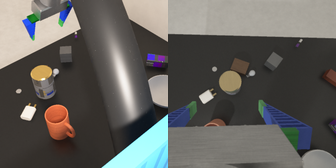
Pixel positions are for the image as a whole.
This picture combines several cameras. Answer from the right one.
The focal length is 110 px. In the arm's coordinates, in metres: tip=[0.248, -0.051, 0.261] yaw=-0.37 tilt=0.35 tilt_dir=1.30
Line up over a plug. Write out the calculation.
Plug: at (207, 96)
Where the gripper would land: (235, 103)
Offset right in the image ≈ -0.110 m
Offset up in the image ≈ 0.030 m
Image right, in the arm's axes = (cos(yaw), sin(yaw)) = (cos(-0.37), sin(-0.37)) = (0.932, -0.362)
Image up, in the arm's axes = (-sin(yaw), cos(yaw)) = (0.362, 0.932)
Move = offset right × image right + offset up × image up = -0.110 × (0.932, -0.362) + 0.030 × (0.362, 0.932) = (-0.092, 0.068) m
Goal = tip + move = (0.248, -0.051) + (-0.092, 0.068) = (0.156, 0.017) m
Length of the move = √((-0.092)² + 0.068²) = 0.114 m
Already lined up (within 0.02 m)? 0.114 ≥ 0.02, so no
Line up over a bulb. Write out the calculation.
Bulb: at (251, 73)
Where the gripper would land: (235, 103)
Offset right in the image ≈ 0.069 m
Offset up in the image ≈ 0.120 m
Image right, in the arm's axes = (cos(yaw), sin(yaw)) = (cos(-0.37), sin(-0.37)) = (0.932, -0.362)
Image up, in the arm's axes = (-sin(yaw), cos(yaw)) = (0.362, 0.932)
Move = offset right × image right + offset up × image up = 0.069 × (0.932, -0.362) + 0.120 × (0.362, 0.932) = (0.108, 0.087) m
Goal = tip + move = (0.248, -0.051) + (0.108, 0.087) = (0.356, 0.036) m
Length of the move = √(0.108² + 0.087²) = 0.139 m
Already lined up (within 0.02 m)? 0.139 ≥ 0.02, so no
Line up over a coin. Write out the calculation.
Coin: at (214, 69)
Where the gripper would land: (235, 103)
Offset right in the image ≈ -0.086 m
Offset up in the image ≈ 0.148 m
Image right, in the arm's axes = (cos(yaw), sin(yaw)) = (cos(-0.37), sin(-0.37)) = (0.932, -0.362)
Image up, in the arm's axes = (-sin(yaw), cos(yaw)) = (0.362, 0.932)
Move = offset right × image right + offset up × image up = -0.086 × (0.932, -0.362) + 0.148 × (0.362, 0.932) = (-0.027, 0.169) m
Goal = tip + move = (0.248, -0.051) + (-0.027, 0.169) = (0.221, 0.118) m
Length of the move = √((-0.027)² + 0.169²) = 0.171 m
Already lined up (within 0.02 m)? 0.171 ≥ 0.02, so no
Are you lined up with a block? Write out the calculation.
Block: at (239, 66)
Where the gripper would land: (235, 103)
Offset right in the image ≈ 0.023 m
Offset up in the image ≈ 0.148 m
Image right, in the arm's axes = (cos(yaw), sin(yaw)) = (cos(-0.37), sin(-0.37)) = (0.932, -0.362)
Image up, in the arm's axes = (-sin(yaw), cos(yaw)) = (0.362, 0.932)
Move = offset right × image right + offset up × image up = 0.023 × (0.932, -0.362) + 0.148 × (0.362, 0.932) = (0.075, 0.130) m
Goal = tip + move = (0.248, -0.051) + (0.075, 0.130) = (0.323, 0.079) m
Length of the move = √(0.075² + 0.130²) = 0.150 m
Lined up (within 0.02 m)? 0.150 ≥ 0.02, so no
